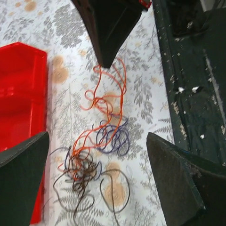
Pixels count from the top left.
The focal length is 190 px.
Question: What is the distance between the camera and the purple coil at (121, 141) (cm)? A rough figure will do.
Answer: 36 centimetres

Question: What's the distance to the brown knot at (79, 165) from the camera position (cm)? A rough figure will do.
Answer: 36 centimetres

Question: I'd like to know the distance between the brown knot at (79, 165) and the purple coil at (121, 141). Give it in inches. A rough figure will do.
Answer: 4 inches

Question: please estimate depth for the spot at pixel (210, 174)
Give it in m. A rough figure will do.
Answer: 0.07 metres

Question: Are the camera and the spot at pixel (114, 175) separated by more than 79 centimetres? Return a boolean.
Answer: false

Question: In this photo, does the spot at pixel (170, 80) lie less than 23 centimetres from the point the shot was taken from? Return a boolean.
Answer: false

